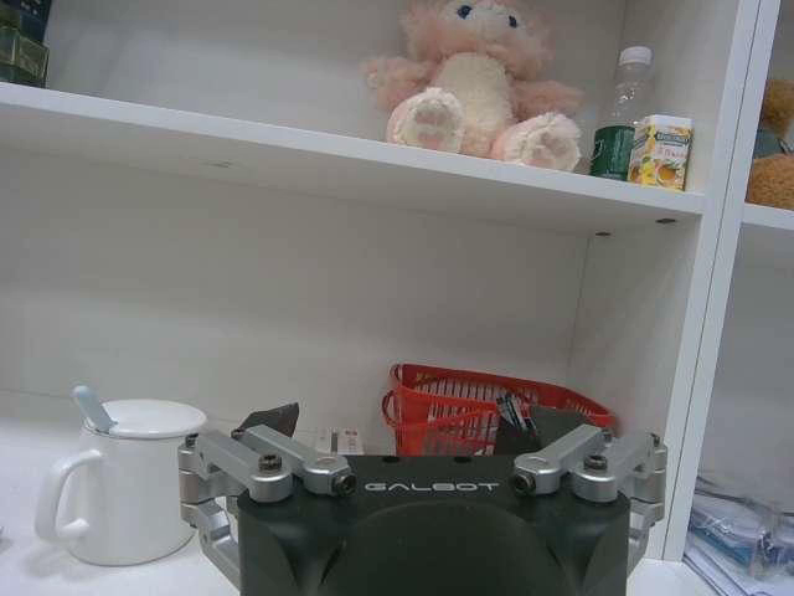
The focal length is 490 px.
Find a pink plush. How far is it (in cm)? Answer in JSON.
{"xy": [442, 112], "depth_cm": 44.1}
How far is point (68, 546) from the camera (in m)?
0.337
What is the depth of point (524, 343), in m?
0.683
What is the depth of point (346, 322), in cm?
67.2
